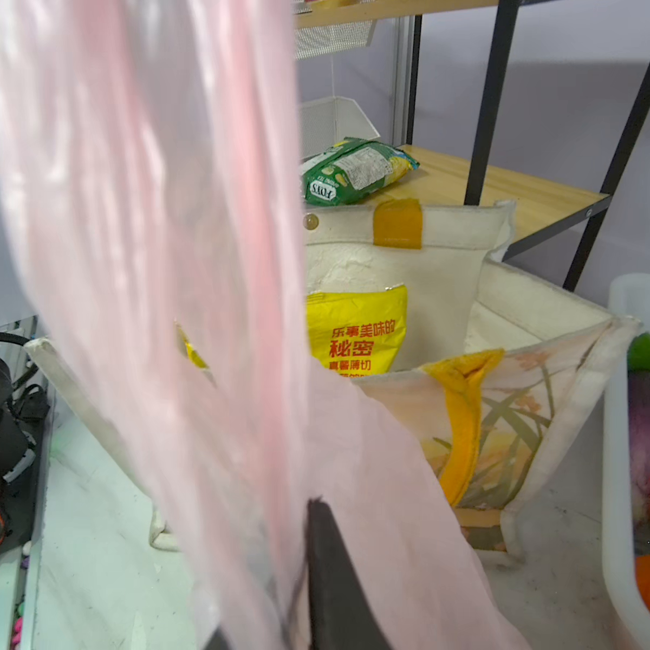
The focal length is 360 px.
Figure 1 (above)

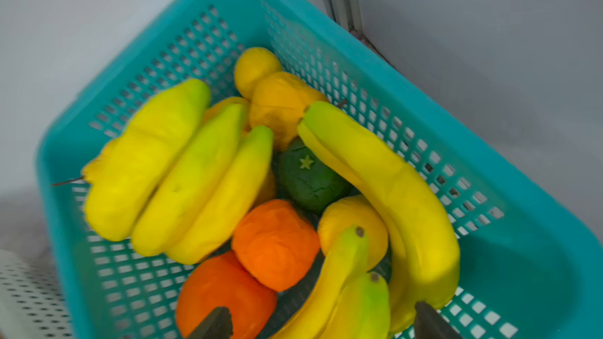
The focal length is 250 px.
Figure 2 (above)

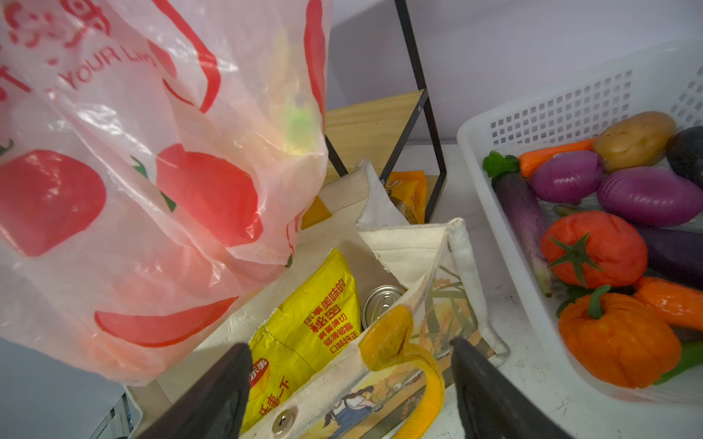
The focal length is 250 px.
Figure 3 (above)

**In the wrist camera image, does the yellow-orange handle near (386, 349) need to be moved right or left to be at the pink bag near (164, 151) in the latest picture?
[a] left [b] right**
a

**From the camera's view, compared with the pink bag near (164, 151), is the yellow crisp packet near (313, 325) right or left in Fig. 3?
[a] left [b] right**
b

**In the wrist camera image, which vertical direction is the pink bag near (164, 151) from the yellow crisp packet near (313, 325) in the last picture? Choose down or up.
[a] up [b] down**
a

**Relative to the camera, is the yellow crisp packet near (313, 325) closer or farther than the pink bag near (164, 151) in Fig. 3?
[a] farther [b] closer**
a

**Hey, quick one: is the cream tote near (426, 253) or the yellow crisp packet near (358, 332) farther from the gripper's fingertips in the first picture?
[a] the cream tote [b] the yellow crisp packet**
a

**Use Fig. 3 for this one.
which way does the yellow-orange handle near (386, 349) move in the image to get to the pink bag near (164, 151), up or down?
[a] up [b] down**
a

